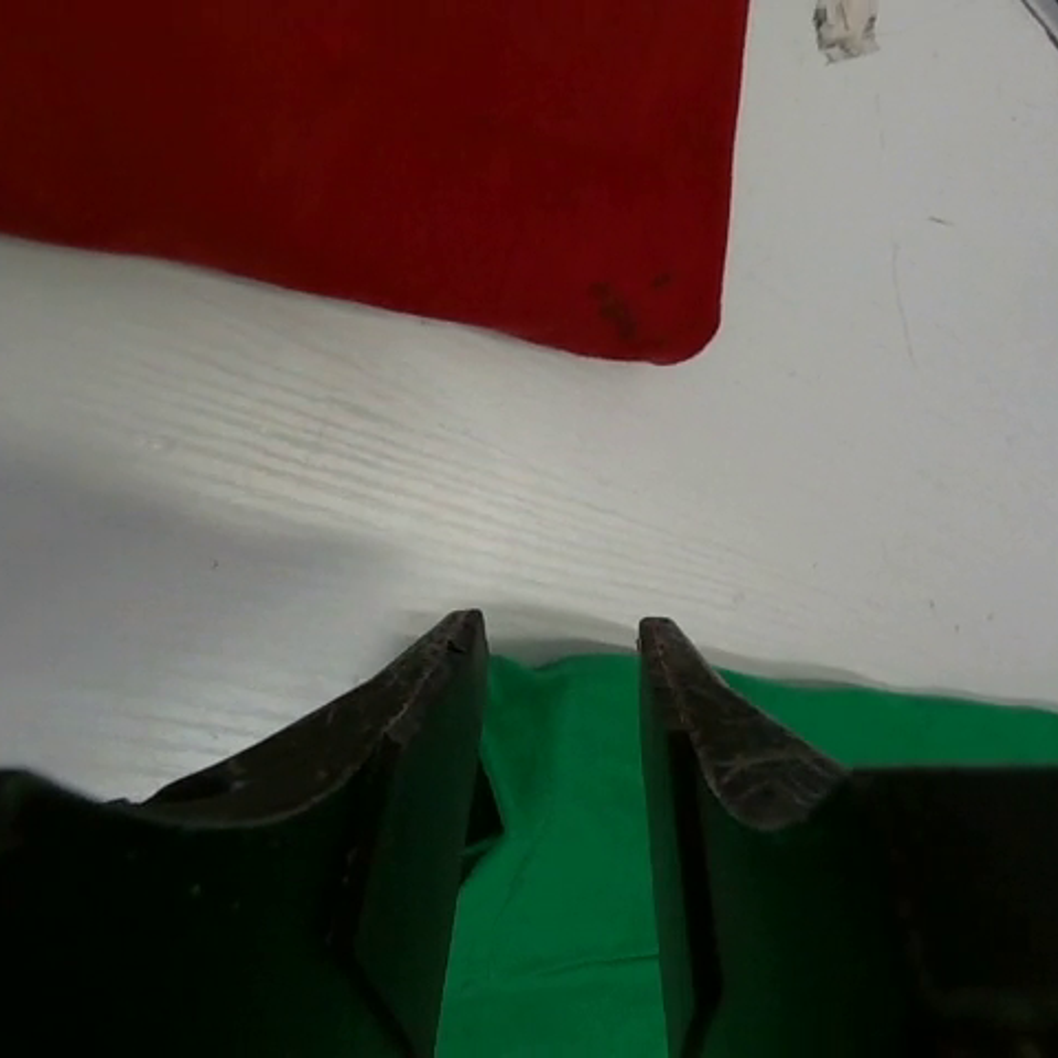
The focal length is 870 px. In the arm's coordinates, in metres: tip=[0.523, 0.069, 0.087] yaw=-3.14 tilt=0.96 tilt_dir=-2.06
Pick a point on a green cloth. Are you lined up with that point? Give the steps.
Green cloth: pixel (554, 979)
Spot straight below the gripper: (418, 591)
Error right in the picture ≈ 0.037 m
Error up in the picture ≈ -0.108 m
Picture right, in the arm's axes = (cos(yaw), sin(yaw)) = (cos(-3.14), sin(-3.14)) = (-1.000, -0.002)
Picture up, in the arm's axes = (-sin(yaw), cos(yaw)) = (0.002, -1.000)
Move = error right · picture right + error up · picture up = 0.037 · (-1.000, -0.002) + (-0.108) · (0.002, -1.000) = (-0.037, 0.108) m
Target = tip + move = (0.523, 0.069) + (-0.037, 0.108) = (0.486, 0.177) m
Length of the move = √((-0.037)² + 0.108²) = 0.114 m
Lined up (within 0.02 m)? 0.114 ≥ 0.02, so no
